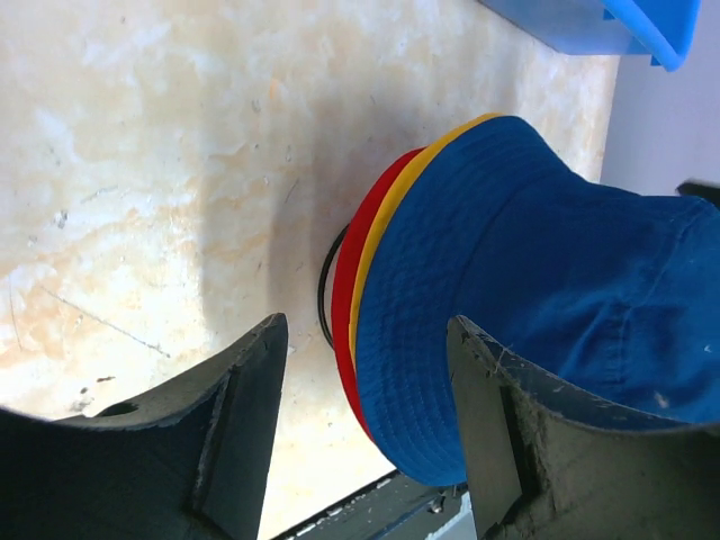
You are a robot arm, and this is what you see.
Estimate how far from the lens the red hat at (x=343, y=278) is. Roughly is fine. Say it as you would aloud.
Two hundred fifty millimetres.
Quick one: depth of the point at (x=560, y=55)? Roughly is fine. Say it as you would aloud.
Five hundred forty-one millimetres.
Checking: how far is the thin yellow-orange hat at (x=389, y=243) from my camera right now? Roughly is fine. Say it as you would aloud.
Two hundred thirty-six millimetres.
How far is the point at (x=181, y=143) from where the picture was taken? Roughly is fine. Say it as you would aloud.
Two hundred fifty-three millimetres.
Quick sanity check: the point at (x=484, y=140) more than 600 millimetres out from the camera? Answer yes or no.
No.
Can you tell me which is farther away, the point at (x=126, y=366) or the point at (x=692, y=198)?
The point at (x=126, y=366).
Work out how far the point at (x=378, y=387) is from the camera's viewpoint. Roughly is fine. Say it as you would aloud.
Two hundred forty-three millimetres.
